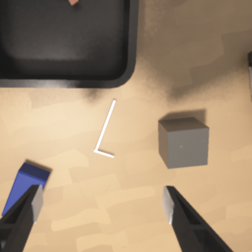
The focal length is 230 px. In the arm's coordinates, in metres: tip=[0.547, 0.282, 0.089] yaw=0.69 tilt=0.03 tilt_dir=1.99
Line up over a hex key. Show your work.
Hex key: pixel (103, 130)
Spot straight below the gripper: (101, 126)
Gap right in the picture ≈ 0.002 m
Gap up in the picture ≈ -0.003 m
Picture right, in the arm's axes = (cos(yaw), sin(yaw)) = (cos(0.69), sin(0.69)) = (0.771, 0.637)
Picture up, in the arm's axes = (-sin(yaw), cos(yaw)) = (-0.637, 0.771)
Move = gap right · picture right + gap up · picture up = 0.002 · (0.771, 0.637) + (-0.003) · (-0.637, 0.771) = (0.003, -0.001) m
Goal = tip + move = (0.547, 0.282) + (0.003, -0.001) = (0.550, 0.281) m
Length of the move = √(0.003² + (-0.001)²) = 0.003 m
Already lined up (within 0.02 m)? 0.003 < 0.02, so yes
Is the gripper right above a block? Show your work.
Block: pixel (183, 142)
Spot straight below the gripper: (101, 126)
Gap right in the picture ≈ 0.071 m
Gap up in the picture ≈ -0.002 m
Picture right, in the arm's axes = (cos(yaw), sin(yaw)) = (cos(0.69), sin(0.69)) = (0.771, 0.637)
Picture up, in the arm's axes = (-sin(yaw), cos(yaw)) = (-0.637, 0.771)
Move = gap right · picture right + gap up · picture up = 0.071 · (0.771, 0.637) + (-0.002) · (-0.637, 0.771) = (0.056, 0.044) m
Goal = tip + move = (0.547, 0.282) + (0.056, 0.044) = (0.603, 0.326) m
Length of the move = √(0.056² + 0.044²) = 0.071 m
Lined up (within 0.02 m)? 0.071 ≥ 0.02, so no
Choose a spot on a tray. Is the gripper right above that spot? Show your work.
Tray: pixel (48, 33)
Spot straight below the gripper: (101, 126)
Gap right in the picture ≈ -0.047 m
Gap up in the picture ≈ 0.084 m
Picture right, in the arm's axes = (cos(yaw), sin(yaw)) = (cos(0.69), sin(0.69)) = (0.771, 0.637)
Picture up, in the arm's axes = (-sin(yaw), cos(yaw)) = (-0.637, 0.771)
Move = gap right · picture right + gap up · picture up = -0.047 · (0.771, 0.637) + 0.084 · (-0.637, 0.771) = (-0.090, 0.035) m
Goal = tip + move = (0.547, 0.282) + (-0.090, 0.035) = (0.457, 0.317) m
Length of the move = √((-0.090)² + 0.035²) = 0.097 m
Lined up (within 0.02 m)? 0.097 ≥ 0.02, so no
